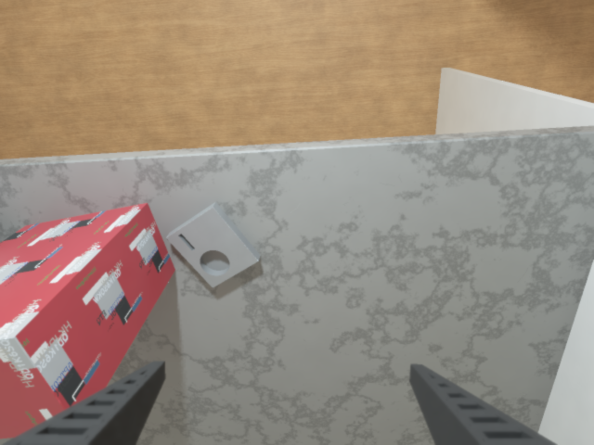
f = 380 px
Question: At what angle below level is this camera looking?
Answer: 64 deg

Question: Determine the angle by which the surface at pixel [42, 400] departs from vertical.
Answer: 90 deg

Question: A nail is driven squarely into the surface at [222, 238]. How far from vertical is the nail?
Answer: 0 deg

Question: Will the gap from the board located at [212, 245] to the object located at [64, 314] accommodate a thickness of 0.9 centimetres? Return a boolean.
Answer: true

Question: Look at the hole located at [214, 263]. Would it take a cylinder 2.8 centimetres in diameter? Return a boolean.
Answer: true

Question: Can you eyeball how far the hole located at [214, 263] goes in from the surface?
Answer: 1.2 centimetres

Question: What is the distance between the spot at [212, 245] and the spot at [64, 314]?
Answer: 20.0 centimetres

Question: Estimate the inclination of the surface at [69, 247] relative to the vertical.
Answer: 0 deg

